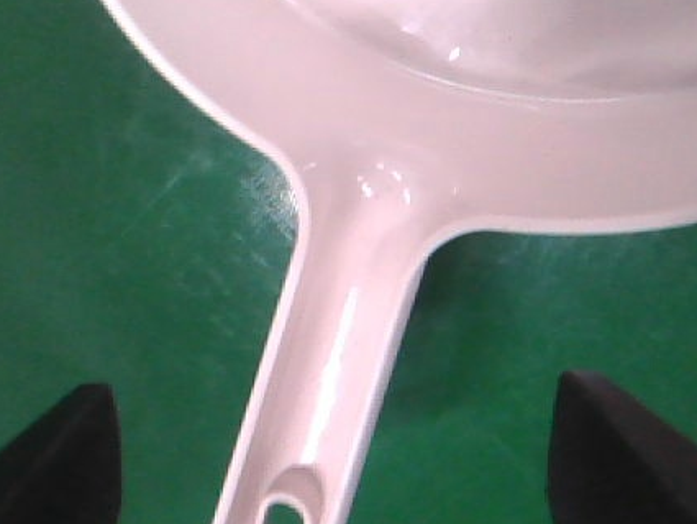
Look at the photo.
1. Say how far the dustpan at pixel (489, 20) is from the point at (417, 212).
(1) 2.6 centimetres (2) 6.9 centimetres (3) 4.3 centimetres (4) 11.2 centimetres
(2)
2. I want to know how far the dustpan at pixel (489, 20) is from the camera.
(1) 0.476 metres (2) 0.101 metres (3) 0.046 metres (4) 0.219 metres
(4)
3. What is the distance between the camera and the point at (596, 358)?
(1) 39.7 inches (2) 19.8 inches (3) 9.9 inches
(3)
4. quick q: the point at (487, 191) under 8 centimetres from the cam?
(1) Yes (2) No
(2)
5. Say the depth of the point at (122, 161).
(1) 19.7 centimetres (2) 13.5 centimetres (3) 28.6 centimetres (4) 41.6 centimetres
(3)
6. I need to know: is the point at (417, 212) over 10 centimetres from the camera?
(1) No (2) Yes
(2)
